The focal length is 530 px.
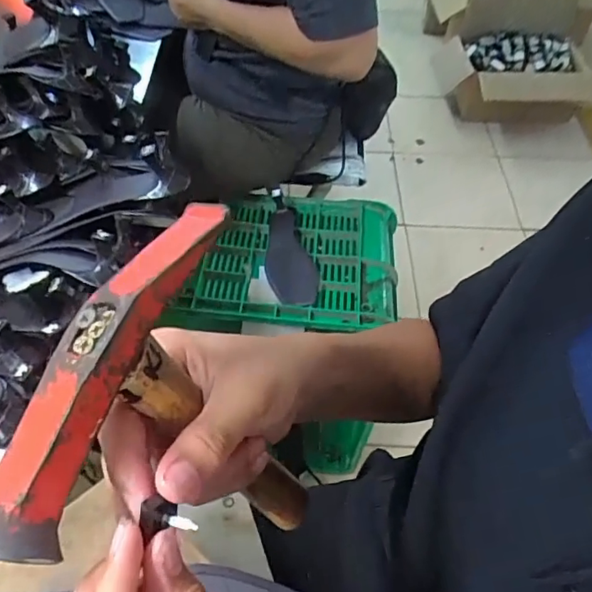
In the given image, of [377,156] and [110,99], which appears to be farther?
[377,156]

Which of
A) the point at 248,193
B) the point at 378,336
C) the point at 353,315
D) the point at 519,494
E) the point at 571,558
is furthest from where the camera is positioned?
the point at 248,193

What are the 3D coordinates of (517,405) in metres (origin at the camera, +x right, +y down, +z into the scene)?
(0.115, 0.057, 0.279)

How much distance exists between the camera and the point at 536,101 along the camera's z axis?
223.1 centimetres

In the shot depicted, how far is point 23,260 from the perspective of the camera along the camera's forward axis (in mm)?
515

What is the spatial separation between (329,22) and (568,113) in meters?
1.867

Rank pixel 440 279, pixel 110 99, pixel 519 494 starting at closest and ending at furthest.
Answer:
pixel 519 494
pixel 110 99
pixel 440 279

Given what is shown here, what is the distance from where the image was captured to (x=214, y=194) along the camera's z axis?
1020 mm

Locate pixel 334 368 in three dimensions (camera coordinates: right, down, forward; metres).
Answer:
(0.023, 0.044, 0.320)

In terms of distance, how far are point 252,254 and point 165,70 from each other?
1.245ft

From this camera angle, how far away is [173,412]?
0.218 m

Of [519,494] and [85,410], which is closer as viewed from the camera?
[85,410]

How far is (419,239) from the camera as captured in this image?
5.800 ft

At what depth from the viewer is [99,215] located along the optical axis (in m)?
0.553

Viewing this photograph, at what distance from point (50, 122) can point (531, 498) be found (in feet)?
1.951

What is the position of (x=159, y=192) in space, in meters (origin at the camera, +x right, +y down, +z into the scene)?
(-0.144, -0.109, 0.557)

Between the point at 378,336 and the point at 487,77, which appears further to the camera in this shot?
the point at 487,77

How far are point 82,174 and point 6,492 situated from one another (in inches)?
19.67

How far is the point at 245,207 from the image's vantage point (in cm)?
99.7

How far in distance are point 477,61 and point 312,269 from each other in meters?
1.799

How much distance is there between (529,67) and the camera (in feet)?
7.354

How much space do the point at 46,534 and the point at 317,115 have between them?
0.849 meters

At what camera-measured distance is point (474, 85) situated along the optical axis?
85.72 inches
